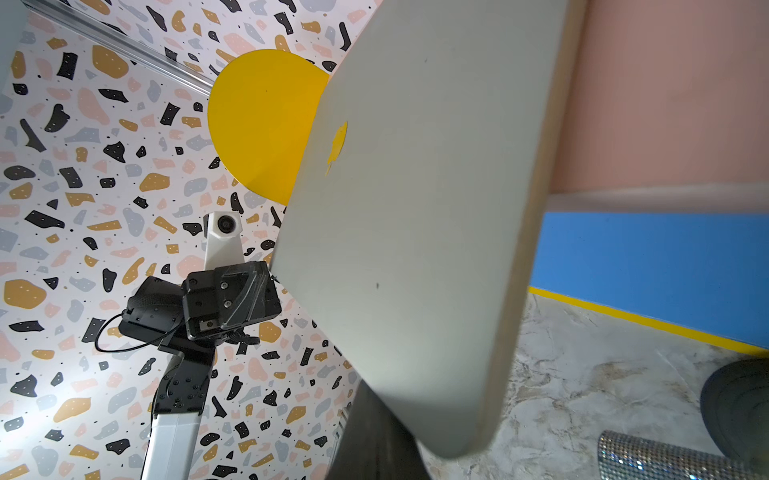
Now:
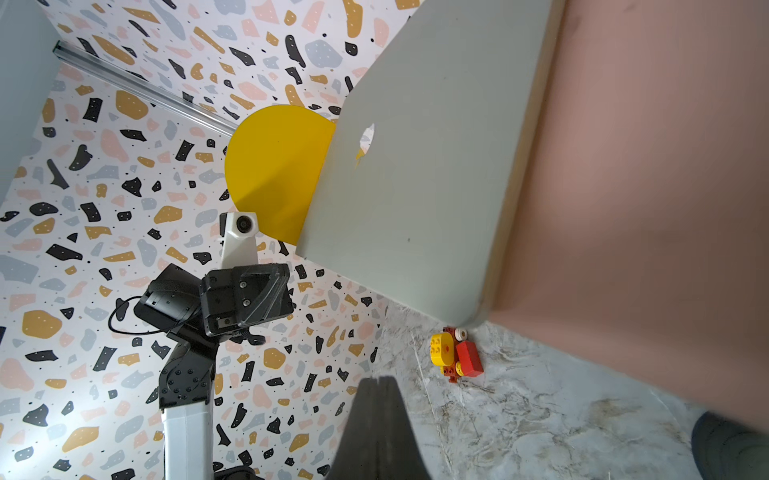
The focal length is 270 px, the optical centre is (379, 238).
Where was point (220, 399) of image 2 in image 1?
[215, 371]
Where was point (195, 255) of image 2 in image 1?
[184, 225]
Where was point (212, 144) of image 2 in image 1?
[199, 108]
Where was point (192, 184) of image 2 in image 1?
[179, 150]
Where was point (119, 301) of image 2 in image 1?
[106, 272]
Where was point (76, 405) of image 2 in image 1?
[66, 376]
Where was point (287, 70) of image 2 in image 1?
[276, 16]
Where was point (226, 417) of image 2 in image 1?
[221, 389]
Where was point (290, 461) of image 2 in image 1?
[287, 432]
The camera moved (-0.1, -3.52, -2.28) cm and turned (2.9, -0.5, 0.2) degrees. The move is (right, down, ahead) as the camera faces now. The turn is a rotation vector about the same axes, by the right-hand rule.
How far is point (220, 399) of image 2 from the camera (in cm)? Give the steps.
Match in image 1: (215, 371)
Lens distortion: small, but non-square pixels can throw off triangulation
Estimated depth ≈ 73.3 cm
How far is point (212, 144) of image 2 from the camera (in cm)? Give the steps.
Match in image 1: (199, 108)
Lens distortion: small, but non-square pixels can throw off triangulation
Estimated depth ≈ 72.7 cm
